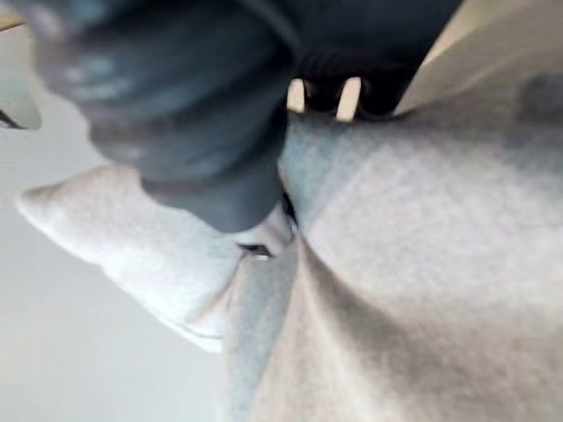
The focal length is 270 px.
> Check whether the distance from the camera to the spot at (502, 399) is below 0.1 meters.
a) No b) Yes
b
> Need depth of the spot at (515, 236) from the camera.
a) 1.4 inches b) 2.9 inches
b
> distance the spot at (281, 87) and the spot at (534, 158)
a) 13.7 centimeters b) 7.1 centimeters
b
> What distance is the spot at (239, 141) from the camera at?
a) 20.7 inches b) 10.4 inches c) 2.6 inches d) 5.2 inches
c
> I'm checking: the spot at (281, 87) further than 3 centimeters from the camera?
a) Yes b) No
a
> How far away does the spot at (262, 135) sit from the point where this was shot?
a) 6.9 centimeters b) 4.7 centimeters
a
